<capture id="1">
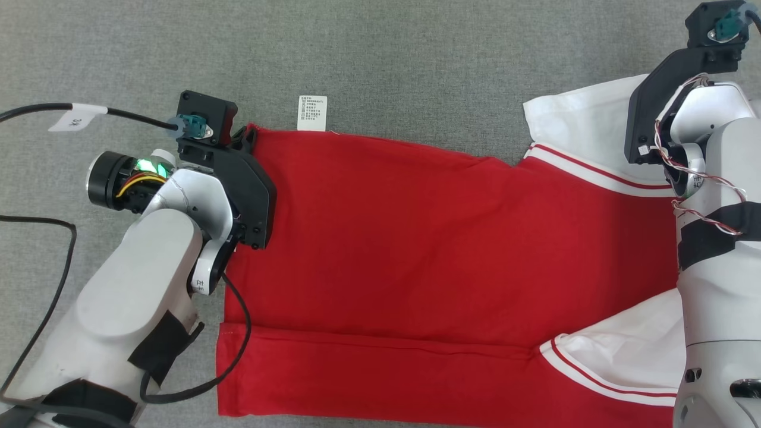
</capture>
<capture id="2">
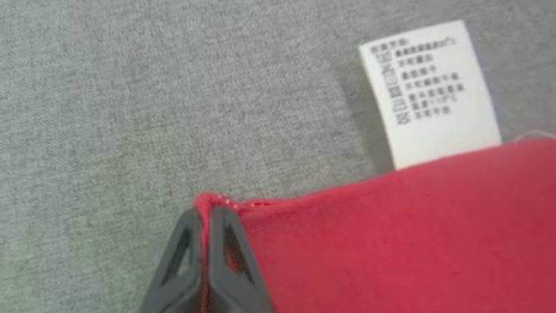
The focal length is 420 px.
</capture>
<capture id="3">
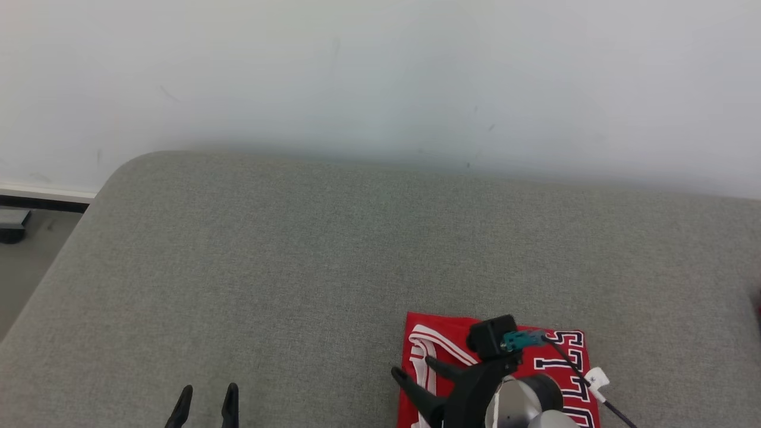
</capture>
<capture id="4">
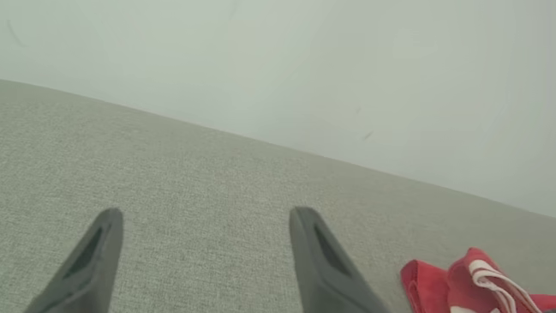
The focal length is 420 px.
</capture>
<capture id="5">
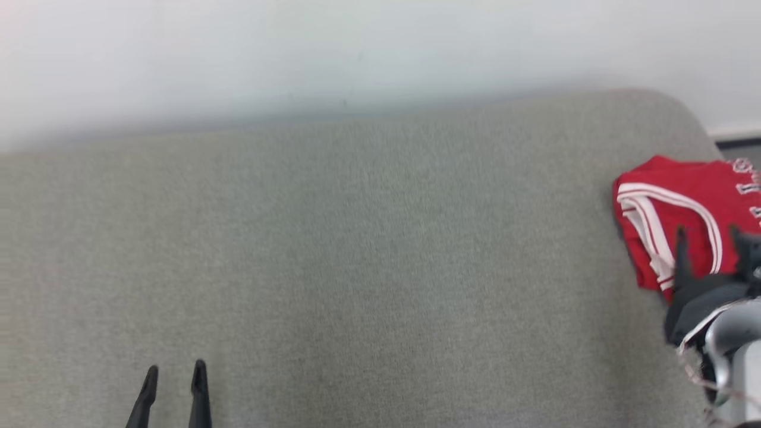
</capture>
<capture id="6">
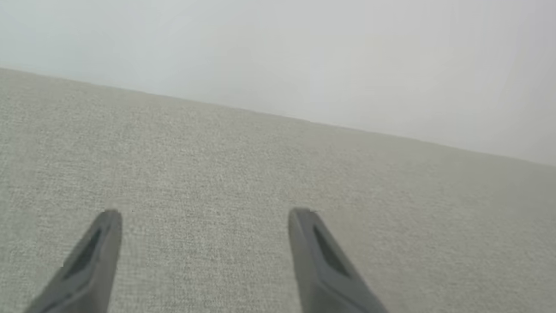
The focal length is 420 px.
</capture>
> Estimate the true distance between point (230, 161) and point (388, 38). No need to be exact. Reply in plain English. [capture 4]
Roughly 373 mm in a straight line.
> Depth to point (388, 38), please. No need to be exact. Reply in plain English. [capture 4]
The camera is 673 mm from point (388, 38).
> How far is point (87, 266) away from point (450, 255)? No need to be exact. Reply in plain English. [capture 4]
About 367 mm apart.
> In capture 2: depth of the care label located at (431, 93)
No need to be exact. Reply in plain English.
119 mm or so.
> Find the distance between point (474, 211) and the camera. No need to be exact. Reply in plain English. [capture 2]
Close to 109 mm.
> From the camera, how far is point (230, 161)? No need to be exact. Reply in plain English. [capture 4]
About 417 mm.
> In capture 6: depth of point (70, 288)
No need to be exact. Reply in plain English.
Approximately 73 mm.
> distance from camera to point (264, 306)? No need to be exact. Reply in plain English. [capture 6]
Depth: 202 mm.
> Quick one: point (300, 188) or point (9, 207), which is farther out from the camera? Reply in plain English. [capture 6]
Point (300, 188) is further away.
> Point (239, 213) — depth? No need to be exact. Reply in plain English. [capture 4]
About 330 mm.
